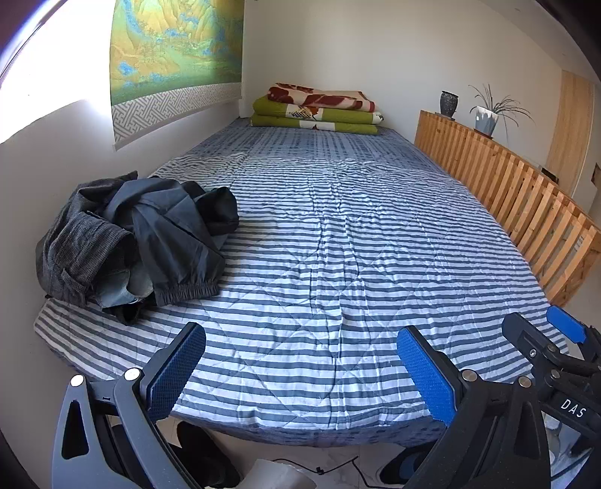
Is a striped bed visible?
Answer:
Yes
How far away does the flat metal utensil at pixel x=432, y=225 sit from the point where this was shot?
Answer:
Not in frame
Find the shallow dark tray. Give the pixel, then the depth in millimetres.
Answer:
Not visible
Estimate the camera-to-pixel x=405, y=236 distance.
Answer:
About 567 mm
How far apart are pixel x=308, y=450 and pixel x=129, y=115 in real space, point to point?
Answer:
About 1301 mm
